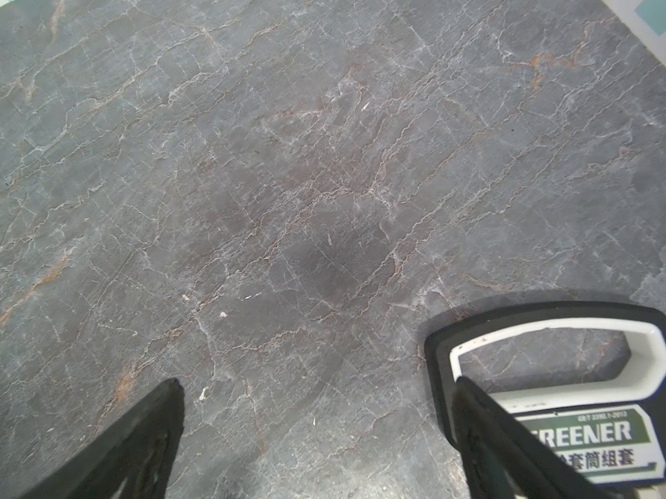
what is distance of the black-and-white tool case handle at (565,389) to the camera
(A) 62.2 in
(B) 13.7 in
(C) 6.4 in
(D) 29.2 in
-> (C)
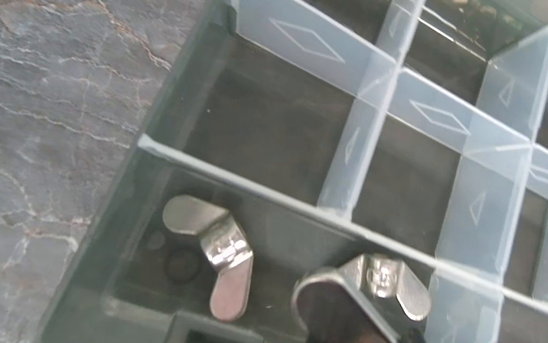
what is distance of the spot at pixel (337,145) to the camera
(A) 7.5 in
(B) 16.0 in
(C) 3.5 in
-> (A)
